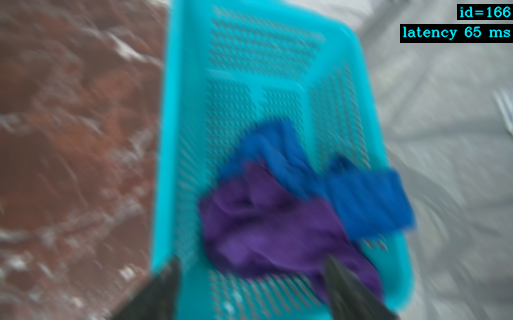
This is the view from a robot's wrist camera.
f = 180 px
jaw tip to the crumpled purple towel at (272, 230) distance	10.2 centimetres
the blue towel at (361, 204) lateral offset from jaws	right 13.2 centimetres
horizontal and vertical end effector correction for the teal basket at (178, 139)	left 6.4 centimetres, up 3.0 centimetres
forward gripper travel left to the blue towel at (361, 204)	10.4 centimetres
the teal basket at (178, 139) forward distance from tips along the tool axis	9.6 centimetres
